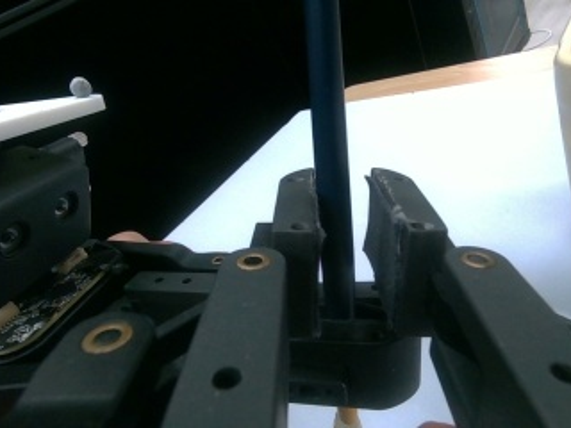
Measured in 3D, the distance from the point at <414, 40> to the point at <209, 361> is 58.4 inches.
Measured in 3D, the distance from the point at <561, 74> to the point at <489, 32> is 64.7 inches.
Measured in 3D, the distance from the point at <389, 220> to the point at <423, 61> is 57.5 inches.
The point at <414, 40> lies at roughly 51.7 inches from the camera.
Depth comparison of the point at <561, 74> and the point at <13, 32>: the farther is the point at <13, 32>.
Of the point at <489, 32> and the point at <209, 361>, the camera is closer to the point at <209, 361>.
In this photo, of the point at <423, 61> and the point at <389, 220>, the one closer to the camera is the point at <389, 220>.
